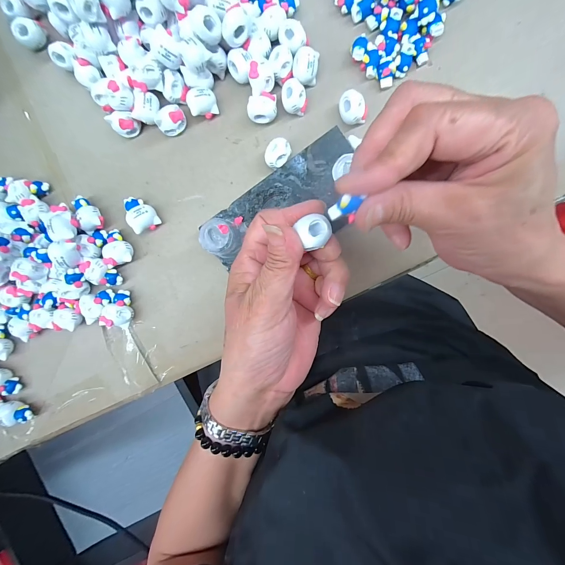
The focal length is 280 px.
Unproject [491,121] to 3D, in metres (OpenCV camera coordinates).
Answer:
(0.083, -0.064, 0.109)

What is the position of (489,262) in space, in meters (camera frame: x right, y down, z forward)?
(0.103, -0.010, 0.136)

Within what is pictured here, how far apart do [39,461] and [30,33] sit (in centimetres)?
69.2

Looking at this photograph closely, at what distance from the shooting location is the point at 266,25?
9.31 inches

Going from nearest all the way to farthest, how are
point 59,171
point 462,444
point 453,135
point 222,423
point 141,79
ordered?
point 453,135 < point 462,444 < point 222,423 < point 141,79 < point 59,171

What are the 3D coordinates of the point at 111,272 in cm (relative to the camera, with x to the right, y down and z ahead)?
(-16.0, -0.9, 25.7)

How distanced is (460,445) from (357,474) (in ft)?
0.189

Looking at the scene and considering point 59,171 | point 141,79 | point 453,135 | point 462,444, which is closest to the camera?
point 453,135

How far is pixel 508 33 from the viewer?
23.5cm

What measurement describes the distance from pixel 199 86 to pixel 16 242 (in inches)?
8.43

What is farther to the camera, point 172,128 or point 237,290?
point 172,128

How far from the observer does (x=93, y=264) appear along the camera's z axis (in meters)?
0.251

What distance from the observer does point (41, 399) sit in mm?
285

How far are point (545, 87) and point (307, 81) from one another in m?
0.201

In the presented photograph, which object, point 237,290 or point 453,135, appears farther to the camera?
point 237,290

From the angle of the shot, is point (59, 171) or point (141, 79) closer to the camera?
point (141, 79)

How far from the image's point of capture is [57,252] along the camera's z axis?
0.234 m

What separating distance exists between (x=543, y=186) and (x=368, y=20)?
226 mm

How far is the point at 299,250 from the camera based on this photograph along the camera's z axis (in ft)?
0.529

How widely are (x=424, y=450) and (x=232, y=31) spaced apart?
326 mm

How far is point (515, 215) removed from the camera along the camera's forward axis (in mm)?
124

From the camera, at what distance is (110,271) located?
0.257 m

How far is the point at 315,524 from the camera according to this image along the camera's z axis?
0.472 ft
